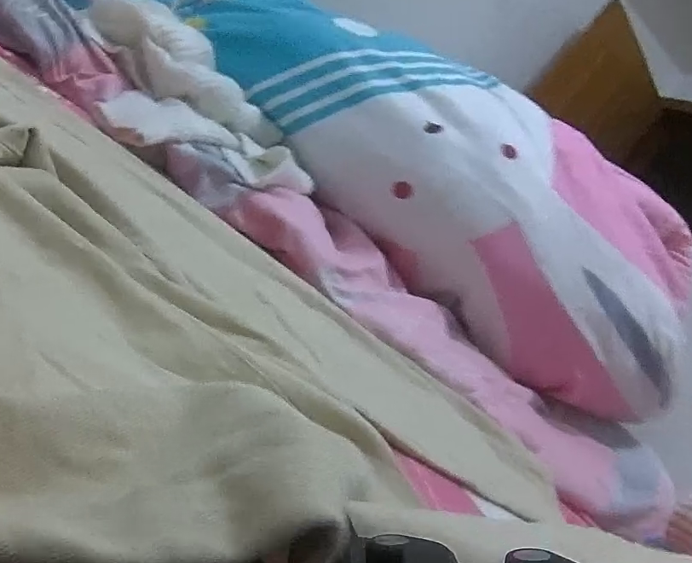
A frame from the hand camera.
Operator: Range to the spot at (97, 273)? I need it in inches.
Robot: 10.5 inches
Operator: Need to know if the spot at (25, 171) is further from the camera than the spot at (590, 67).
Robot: No
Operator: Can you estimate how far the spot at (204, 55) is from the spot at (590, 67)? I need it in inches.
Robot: 86.3 inches
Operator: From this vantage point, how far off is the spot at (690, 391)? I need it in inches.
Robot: 70.3 inches
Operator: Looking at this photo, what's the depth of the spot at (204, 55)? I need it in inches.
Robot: 26.6 inches
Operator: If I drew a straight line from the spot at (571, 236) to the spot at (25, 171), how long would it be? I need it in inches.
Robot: 24.2 inches
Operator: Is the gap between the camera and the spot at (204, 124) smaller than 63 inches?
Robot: Yes
